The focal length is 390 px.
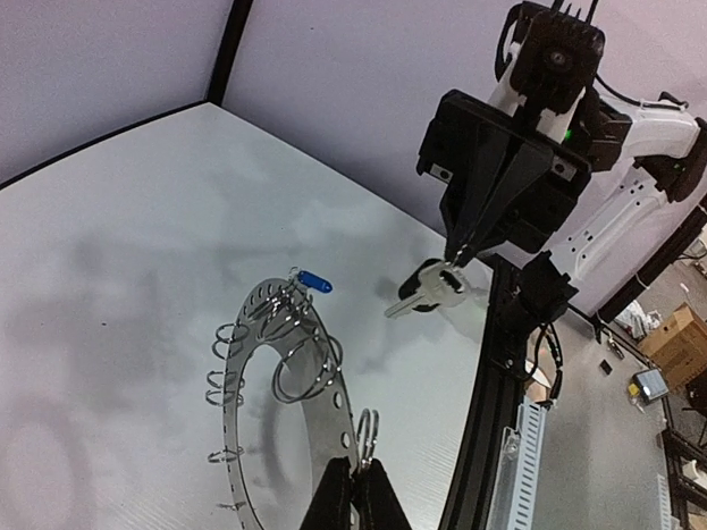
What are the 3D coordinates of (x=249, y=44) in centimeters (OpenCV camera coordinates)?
(-22.1, -47.3, 72.6)

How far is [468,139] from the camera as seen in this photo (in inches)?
8.26

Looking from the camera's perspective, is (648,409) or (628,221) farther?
(648,409)

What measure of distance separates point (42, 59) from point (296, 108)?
50.9 cm

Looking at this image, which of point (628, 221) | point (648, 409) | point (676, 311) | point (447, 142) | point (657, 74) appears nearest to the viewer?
point (447, 142)

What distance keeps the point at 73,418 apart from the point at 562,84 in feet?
1.422

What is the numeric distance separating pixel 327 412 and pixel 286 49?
2.563 ft

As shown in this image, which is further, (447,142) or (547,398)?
(547,398)

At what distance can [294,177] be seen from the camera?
0.682m

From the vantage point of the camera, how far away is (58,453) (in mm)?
240

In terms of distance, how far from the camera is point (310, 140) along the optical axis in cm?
79.5

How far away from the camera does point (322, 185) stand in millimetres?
702

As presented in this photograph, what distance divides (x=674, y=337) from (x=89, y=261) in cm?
331.0

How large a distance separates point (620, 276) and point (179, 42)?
1002 mm

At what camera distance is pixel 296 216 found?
0.606 metres

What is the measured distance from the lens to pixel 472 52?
1.945 ft

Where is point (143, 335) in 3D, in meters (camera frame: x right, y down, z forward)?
(-0.218, 0.073, 0.361)

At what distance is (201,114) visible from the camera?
2.378 feet

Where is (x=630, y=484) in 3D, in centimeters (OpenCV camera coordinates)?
(46.3, 36.0, 46.3)

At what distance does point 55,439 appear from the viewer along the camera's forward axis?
24.6 centimetres

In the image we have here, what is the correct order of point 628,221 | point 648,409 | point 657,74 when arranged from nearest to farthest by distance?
point 628,221 → point 657,74 → point 648,409

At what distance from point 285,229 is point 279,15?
0.467 metres

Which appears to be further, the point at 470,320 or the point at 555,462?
the point at 470,320
